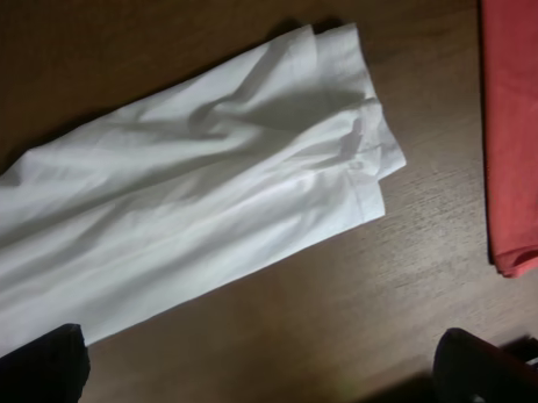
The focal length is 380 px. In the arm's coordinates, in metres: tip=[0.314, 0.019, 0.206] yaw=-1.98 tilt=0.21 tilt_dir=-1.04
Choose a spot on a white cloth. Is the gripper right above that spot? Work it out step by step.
White cloth: pixel (226, 172)
Spot straight below the gripper: (229, 182)
Gap right in the image ≈ -0.002 m
Gap up in the image ≈ 0.008 m
Image right, in the arm's axes = (cos(yaw), sin(yaw)) = (cos(-1.98), sin(-1.98)) = (-0.398, -0.917)
Image up, in the arm's axes = (-sin(yaw), cos(yaw)) = (0.917, -0.398)
Move = gap right · image right + gap up · image up = -0.002 · (-0.398, -0.917) + 0.008 · (0.917, -0.398) = (0.008, -0.001) m
Target = tip + move = (0.314, 0.019) + (0.008, -0.001) = (0.322, 0.018) m
Length of the move = √(0.008² + (-0.001)²) = 0.008 m
Lined up (within 0.02 m)? 0.008 < 0.02, so yes
